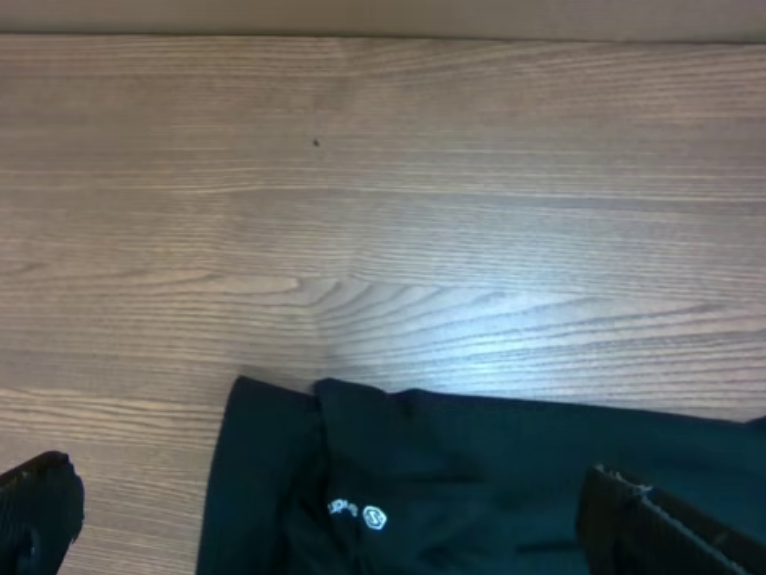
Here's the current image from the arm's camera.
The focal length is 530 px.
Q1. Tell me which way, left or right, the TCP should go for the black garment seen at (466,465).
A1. right

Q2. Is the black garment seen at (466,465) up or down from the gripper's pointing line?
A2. down

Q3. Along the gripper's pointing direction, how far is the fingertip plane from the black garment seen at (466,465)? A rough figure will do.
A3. 26 centimeters

